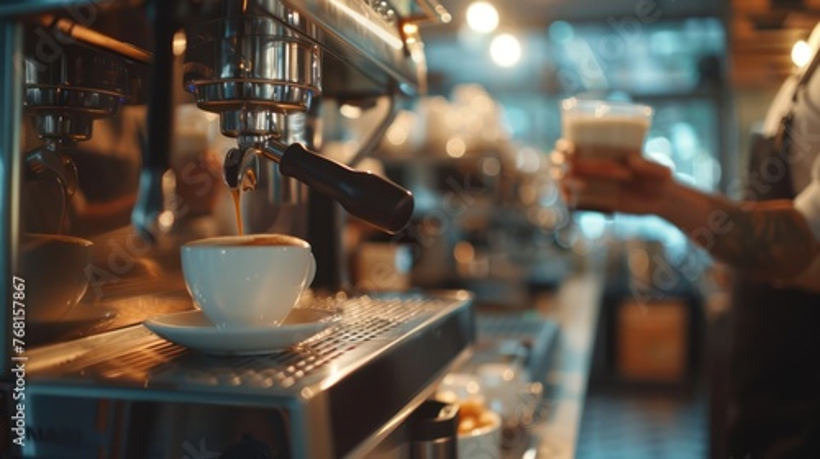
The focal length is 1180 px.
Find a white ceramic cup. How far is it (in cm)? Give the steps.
Position in the image: (248, 277)
Opposite edges: (186, 281), (315, 272)
Size in the image = sqrt((315 - 186)^2 + (281 - 272)^2) = 129 px
Physical size ≈ 9.6 cm
Depth = focal length * physical size / size in the image = 1180 * 9.6 / 129 = 87.8 cm
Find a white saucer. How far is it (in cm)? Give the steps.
Position in the image: (238, 336)
Opposite edges: (148, 328), (333, 322)
Size in the image = sqrt((333 - 148)^2 + (328 - 322)^2) = 185 px
Physical size ≈ 13.3 cm
Depth = focal length * physical size / size in the image = 1180 * 13.3 / 185 = 84.8 cm
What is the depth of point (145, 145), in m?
1.029
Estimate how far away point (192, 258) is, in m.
0.872
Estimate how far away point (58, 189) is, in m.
0.887
